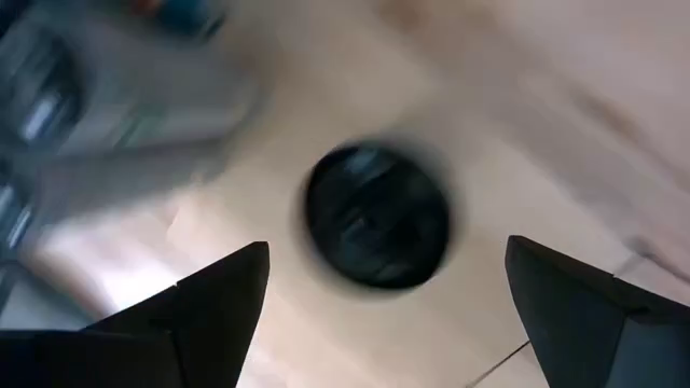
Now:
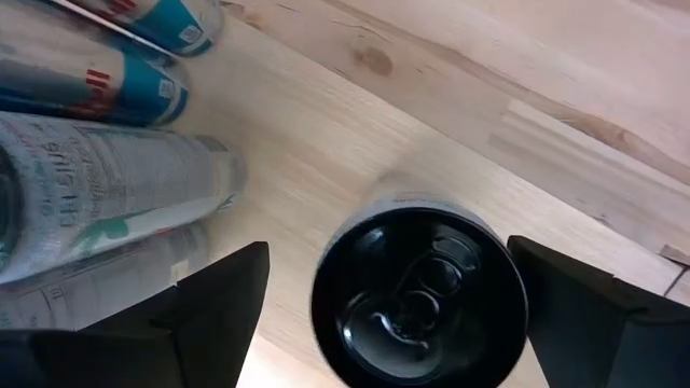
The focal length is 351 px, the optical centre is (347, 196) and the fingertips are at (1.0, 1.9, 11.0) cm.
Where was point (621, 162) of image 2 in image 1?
[618, 153]
